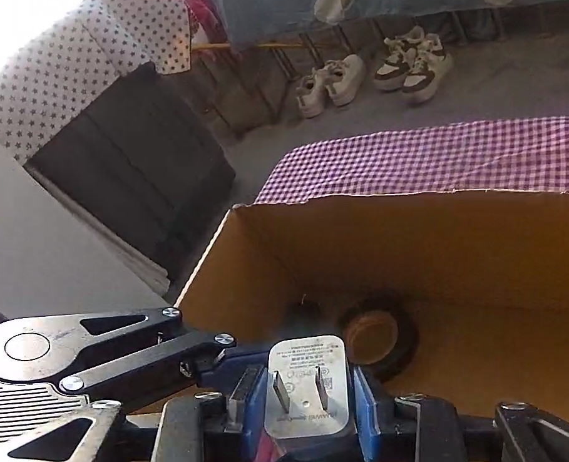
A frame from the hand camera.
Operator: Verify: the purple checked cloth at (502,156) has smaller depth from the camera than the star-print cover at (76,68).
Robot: Yes.
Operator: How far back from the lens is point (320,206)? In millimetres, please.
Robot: 282 millimetres.
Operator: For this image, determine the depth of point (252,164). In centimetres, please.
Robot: 150.2 centimetres.
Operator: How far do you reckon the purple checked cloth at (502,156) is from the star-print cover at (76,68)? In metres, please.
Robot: 0.966 metres.
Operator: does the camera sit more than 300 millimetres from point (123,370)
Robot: No.
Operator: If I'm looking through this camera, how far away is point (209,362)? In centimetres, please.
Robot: 17.2 centimetres.
